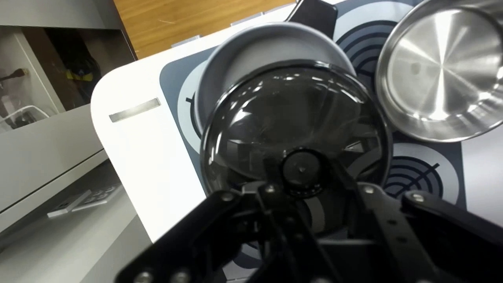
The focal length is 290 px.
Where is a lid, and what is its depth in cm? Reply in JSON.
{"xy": [297, 121], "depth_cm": 16.7}
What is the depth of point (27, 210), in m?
0.502
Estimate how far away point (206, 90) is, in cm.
23.3
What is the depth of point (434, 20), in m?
0.227
